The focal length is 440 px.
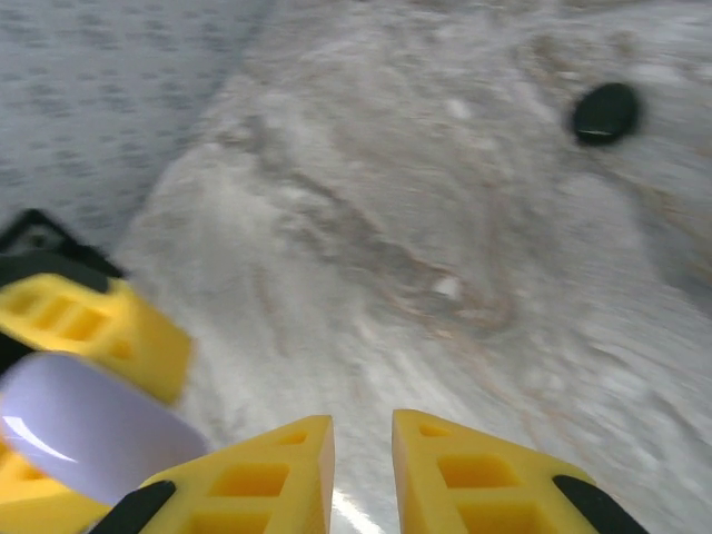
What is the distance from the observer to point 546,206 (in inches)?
12.73

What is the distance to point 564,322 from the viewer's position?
0.29 meters

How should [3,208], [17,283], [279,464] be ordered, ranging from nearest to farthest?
[279,464] < [17,283] < [3,208]

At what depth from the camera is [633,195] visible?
293mm

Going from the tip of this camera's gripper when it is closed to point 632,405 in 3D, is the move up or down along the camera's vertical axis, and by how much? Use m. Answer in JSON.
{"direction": "down", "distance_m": 0.045}

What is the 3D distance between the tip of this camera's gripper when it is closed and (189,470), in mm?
38

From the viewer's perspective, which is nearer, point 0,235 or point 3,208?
point 0,235

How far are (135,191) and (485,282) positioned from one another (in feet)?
2.00

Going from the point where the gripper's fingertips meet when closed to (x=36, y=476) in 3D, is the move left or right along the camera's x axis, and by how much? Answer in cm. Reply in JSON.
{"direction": "left", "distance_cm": 7.9}

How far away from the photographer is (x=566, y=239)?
0.31 meters

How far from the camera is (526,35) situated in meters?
0.40

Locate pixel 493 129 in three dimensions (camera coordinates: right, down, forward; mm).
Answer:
(117, -119, 376)

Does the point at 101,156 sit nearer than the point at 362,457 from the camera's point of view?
No

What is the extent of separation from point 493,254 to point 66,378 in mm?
292

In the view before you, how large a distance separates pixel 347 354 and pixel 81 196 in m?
0.53

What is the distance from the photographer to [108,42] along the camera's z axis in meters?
0.61

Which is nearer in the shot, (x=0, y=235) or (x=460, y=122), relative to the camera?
(x=0, y=235)

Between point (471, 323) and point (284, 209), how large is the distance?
0.26 meters

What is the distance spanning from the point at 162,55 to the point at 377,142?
42.9 cm

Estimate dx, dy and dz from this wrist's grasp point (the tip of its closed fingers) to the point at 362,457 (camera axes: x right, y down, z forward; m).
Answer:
(0.002, 0.108, 0.231)

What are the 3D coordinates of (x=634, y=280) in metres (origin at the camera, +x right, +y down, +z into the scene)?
(0.175, 0.009, 0.273)

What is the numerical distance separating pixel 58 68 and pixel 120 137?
0.11m

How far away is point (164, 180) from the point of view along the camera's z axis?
66.4cm

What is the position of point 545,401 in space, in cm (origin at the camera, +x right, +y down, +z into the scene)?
(11.9, 8.5, 27.4)

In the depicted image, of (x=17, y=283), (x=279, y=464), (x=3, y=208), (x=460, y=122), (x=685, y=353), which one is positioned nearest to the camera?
(x=279, y=464)

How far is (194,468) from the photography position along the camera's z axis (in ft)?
0.22

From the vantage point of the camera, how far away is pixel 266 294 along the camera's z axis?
1.466ft
